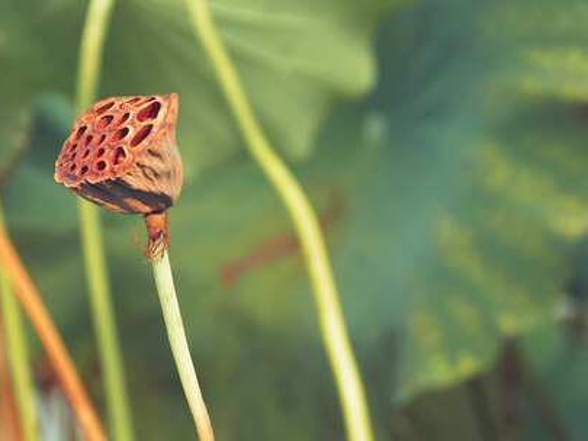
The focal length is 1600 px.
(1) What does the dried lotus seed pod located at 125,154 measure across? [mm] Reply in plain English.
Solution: About 83 mm, judging by the image.
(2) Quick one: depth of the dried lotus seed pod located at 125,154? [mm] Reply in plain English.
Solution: Maybe 1049 mm.
